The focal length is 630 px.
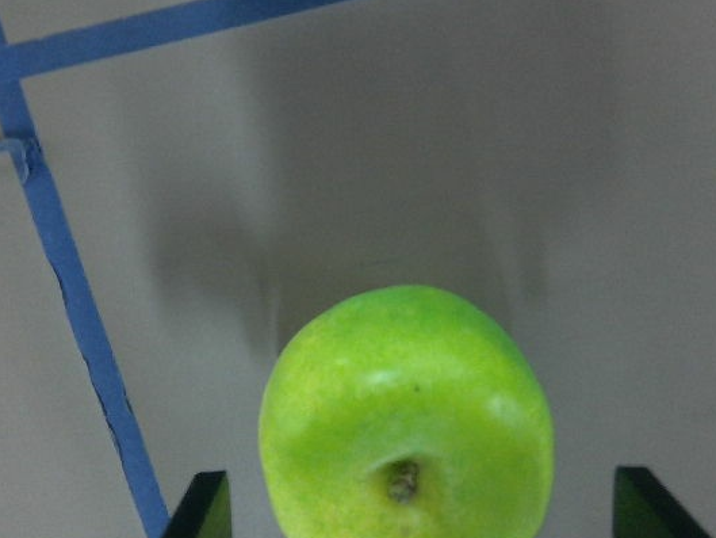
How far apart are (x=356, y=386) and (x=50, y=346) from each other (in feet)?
0.36

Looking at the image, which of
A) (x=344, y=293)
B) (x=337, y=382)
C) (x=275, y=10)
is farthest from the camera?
(x=344, y=293)

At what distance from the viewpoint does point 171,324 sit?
20.0 cm

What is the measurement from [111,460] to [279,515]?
0.255 feet

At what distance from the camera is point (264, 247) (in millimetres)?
196

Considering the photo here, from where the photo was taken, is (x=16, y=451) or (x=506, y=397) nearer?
(x=506, y=397)

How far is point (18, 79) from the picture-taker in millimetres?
181

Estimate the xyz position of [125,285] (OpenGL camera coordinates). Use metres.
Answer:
(-0.072, -0.005, -0.197)

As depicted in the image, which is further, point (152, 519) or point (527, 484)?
point (152, 519)

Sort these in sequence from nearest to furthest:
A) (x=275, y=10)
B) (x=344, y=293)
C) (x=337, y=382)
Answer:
(x=337, y=382)
(x=275, y=10)
(x=344, y=293)

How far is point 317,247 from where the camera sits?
19.6 centimetres

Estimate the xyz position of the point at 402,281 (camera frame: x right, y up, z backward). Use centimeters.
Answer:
(1.4, -0.4, -20.0)

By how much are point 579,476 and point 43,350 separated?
0.18 meters

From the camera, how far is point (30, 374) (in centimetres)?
20.3

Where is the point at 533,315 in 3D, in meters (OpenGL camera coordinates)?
(0.058, -0.015, -0.205)

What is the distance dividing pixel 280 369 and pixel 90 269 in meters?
0.07

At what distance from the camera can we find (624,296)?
20.4cm

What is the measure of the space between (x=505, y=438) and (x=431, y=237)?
0.07 meters

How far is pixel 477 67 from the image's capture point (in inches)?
7.29

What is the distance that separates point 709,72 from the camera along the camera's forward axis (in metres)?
0.19

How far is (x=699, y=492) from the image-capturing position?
0.734 feet

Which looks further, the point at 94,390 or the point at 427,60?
the point at 94,390

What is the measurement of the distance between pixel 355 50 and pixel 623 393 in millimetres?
143
